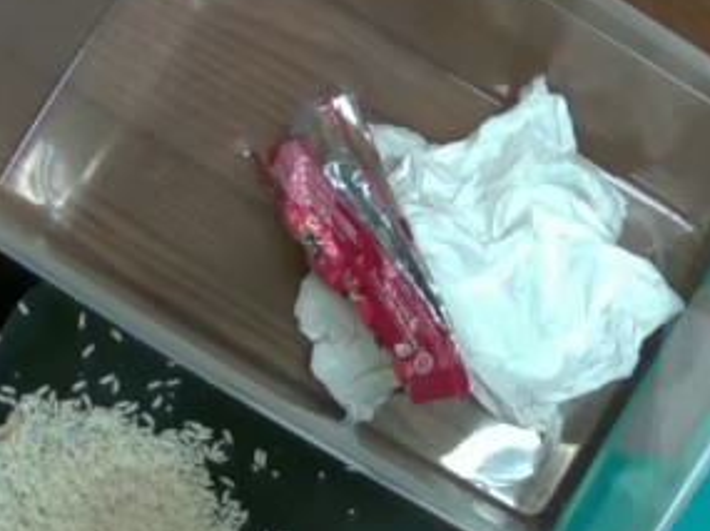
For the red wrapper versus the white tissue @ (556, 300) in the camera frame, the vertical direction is up.
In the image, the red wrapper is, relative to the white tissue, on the left.
